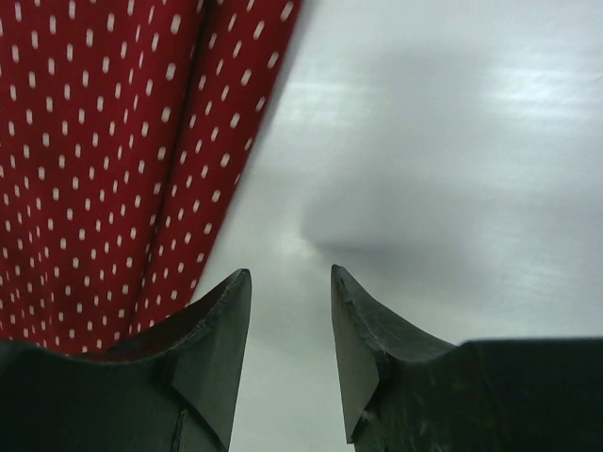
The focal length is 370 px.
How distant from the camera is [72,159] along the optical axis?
18.9cm

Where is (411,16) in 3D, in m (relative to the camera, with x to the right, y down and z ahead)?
(0.038, -0.075, 0.131)

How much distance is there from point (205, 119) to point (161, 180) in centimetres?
4.0

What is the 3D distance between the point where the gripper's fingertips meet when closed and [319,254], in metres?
0.028

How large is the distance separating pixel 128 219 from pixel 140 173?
1.08 inches

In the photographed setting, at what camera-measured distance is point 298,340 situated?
7.60 inches

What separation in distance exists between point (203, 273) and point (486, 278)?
138mm

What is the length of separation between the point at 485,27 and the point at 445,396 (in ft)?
0.426

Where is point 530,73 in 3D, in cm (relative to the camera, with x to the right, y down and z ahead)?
(7.7, -5.2, 12.4)

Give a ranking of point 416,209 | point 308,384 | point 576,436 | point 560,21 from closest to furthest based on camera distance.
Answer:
point 576,436, point 560,21, point 416,209, point 308,384

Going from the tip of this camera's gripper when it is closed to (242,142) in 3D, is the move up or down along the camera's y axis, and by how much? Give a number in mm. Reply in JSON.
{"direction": "up", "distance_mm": 57}

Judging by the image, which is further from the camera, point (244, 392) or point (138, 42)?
point (244, 392)

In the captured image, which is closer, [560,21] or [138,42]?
[560,21]

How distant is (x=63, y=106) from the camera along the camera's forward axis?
181 millimetres

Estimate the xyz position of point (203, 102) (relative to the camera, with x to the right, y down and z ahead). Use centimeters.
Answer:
(-4.3, -5.4, 15.7)

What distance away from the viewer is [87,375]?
0.043 metres

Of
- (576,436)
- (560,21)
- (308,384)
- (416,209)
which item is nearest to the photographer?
(576,436)

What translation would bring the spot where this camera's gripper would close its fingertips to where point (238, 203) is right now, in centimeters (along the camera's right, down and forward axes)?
(-2.6, -3.1, 3.1)

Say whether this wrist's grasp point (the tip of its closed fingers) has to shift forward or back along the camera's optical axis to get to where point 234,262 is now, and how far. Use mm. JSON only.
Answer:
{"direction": "forward", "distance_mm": 43}

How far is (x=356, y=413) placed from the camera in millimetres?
79

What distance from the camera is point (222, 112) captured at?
156 millimetres

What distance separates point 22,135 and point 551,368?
0.786ft

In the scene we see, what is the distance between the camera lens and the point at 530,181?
0.440ft

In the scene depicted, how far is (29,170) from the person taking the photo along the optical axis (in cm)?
19.7

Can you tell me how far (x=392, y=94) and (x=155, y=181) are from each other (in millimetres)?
113

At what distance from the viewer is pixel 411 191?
15.0cm
